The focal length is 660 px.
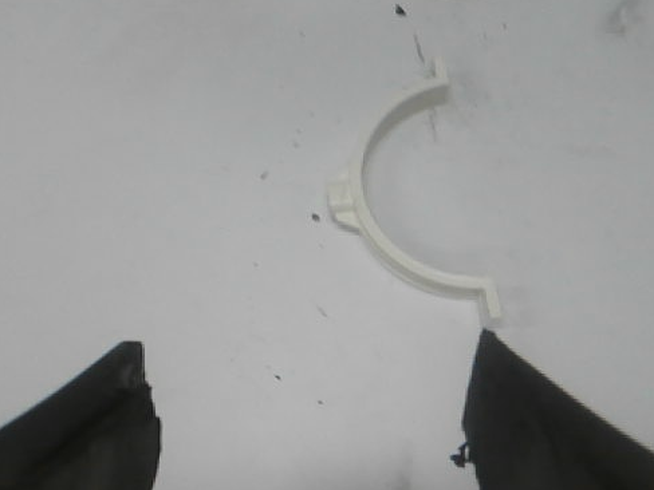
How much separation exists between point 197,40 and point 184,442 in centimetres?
22.7

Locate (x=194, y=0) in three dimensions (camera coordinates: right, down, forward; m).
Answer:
(-0.080, -0.148, 0.398)

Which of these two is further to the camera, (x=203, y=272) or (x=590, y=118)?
(x=590, y=118)

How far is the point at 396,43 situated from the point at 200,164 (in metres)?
0.134

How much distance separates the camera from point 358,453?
0.301m

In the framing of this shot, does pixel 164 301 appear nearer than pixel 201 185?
Yes

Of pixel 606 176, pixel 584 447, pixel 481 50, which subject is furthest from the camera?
pixel 481 50

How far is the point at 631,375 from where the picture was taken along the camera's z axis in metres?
0.310

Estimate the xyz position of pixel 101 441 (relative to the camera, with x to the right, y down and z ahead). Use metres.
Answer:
(-0.033, 0.029, 0.097)

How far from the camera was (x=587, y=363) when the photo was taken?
0.313 meters

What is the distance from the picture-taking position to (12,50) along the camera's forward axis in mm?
386

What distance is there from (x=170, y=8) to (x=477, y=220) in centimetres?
22.2

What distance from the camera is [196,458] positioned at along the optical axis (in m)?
0.301

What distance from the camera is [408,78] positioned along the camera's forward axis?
37.4 centimetres

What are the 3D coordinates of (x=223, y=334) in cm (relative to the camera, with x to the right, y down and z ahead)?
(-5.1, 4.4, 32.2)

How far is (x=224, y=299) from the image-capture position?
328 millimetres

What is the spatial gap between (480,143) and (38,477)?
31.3 centimetres

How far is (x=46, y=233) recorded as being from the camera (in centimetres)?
34.3

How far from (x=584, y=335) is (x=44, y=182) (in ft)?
0.944

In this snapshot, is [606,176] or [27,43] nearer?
[606,176]

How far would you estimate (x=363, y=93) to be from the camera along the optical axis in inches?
14.62

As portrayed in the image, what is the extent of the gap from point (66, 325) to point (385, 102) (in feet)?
0.672

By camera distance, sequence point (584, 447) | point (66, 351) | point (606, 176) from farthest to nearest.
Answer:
point (606, 176) > point (66, 351) > point (584, 447)
